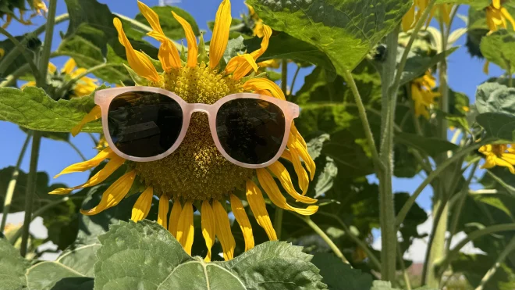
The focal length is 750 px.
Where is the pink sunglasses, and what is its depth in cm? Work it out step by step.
Location: (171, 118)
Edge pixels: (102, 118), (288, 130)
Size in the image = sqrt((288 - 102)^2 + (130 - 118)^2) = 186 px
Actual size ≈ 13.8 cm
Distance from the camera = focal length * actual size / size in the image = 750 * 13.8 / 186 = 55.6 cm
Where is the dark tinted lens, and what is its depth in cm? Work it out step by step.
Location: (144, 123)
Edge pixels: (108, 123), (182, 123)
Size in the image = 182 - 108 = 74 px
Actual size ≈ 5.5 cm
Distance from the camera = focal length * actual size / size in the image = 750 * 5.5 / 74 = 55.7 cm
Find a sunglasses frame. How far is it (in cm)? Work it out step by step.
Location: (186, 117)
Edge pixels: (102, 112), (289, 127)
Size in the image = sqrt((289 - 102)^2 + (127 - 112)^2) = 188 px
Actual size ≈ 13.9 cm
Distance from the camera = focal length * actual size / size in the image = 750 * 13.9 / 188 = 55.5 cm
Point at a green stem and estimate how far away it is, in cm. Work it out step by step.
Location: (387, 161)
Edge pixels: (387, 278), (396, 27)
Size in the image = sqrt((396 - 387)^2 + (278 - 27)^2) = 251 px
Actual size ≈ 23.2 cm
Distance from the camera = focal length * actual size / size in the image = 750 * 23.2 / 251 = 69.3 cm
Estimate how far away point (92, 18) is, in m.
0.76
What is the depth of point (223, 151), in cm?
56.4
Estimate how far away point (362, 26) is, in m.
0.58
